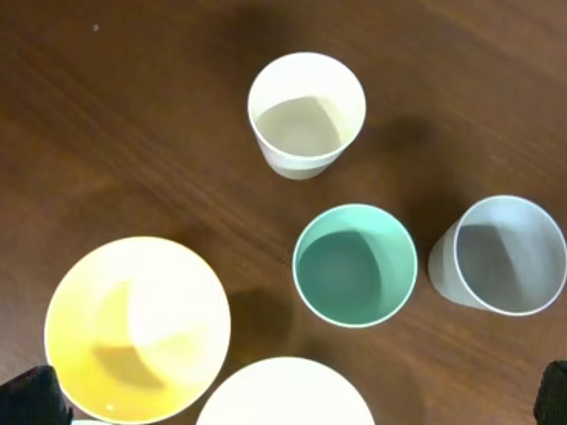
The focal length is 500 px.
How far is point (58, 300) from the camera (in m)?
0.327
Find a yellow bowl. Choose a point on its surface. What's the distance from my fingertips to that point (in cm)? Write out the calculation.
Where the fingertips would meet: pixel (301, 391), depth ≈ 9.5 cm
Yellow bowl: pixel (138, 326), depth ≈ 36.8 cm
Forward = object depth − fingertip depth = 36.8 − 9.5 = 27.3 cm
Right of the fingertips ≈ -12.4 cm
Down from the fingertips ≈ 4.9 cm
Distance = √(forward² + right² + down²) = √(27.3² + (-12.4)² + 4.9²) = 30.4 cm
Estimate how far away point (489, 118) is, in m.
0.430
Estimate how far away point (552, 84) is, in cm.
44.2
